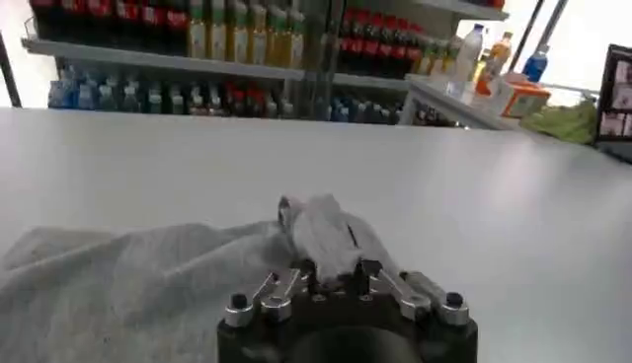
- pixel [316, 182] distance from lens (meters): 0.41
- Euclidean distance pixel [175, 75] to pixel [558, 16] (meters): 2.67
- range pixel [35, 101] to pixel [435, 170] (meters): 1.64
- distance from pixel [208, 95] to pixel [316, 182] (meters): 1.04
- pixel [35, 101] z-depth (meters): 1.36
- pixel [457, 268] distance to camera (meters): 0.32
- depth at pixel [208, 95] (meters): 1.28
